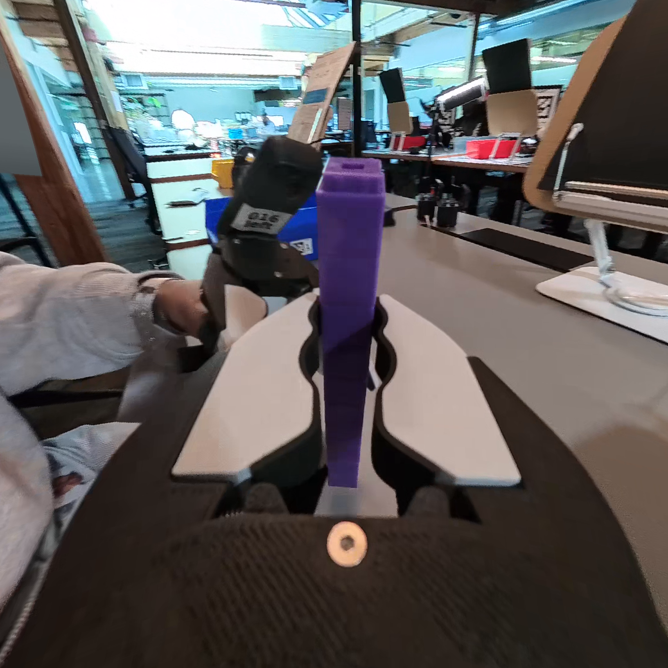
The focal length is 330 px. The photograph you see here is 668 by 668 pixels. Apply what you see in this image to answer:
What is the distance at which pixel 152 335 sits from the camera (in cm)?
35.0

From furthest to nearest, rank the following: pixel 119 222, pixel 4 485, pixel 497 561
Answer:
pixel 119 222 > pixel 4 485 > pixel 497 561

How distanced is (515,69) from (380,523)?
2279mm

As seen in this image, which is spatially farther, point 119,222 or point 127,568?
point 119,222

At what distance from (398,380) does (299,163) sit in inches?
6.93

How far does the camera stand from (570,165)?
39.2 cm

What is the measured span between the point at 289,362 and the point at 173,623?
0.184ft

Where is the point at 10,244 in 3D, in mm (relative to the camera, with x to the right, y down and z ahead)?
(-860, -245, 913)

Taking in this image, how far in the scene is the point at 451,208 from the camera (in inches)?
29.64

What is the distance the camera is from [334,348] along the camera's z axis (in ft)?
0.423

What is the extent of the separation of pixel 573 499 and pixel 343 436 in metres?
0.110

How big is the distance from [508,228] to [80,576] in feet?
2.897

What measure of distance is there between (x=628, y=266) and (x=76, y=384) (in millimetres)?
1904

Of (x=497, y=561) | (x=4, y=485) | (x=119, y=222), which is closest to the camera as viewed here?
(x=497, y=561)

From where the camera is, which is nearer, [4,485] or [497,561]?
[497,561]

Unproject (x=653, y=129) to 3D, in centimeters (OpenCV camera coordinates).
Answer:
(34.5, -22.1, 32.6)

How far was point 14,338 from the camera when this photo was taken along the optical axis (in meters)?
0.323

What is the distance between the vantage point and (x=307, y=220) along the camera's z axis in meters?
0.585

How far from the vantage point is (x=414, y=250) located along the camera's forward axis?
65.8 centimetres

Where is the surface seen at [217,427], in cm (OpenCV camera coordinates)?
(-2.5, 2.0, 7.6)

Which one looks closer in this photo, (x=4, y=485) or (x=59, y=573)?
(x=59, y=573)

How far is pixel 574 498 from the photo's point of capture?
61mm

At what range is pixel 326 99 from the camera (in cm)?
120.1
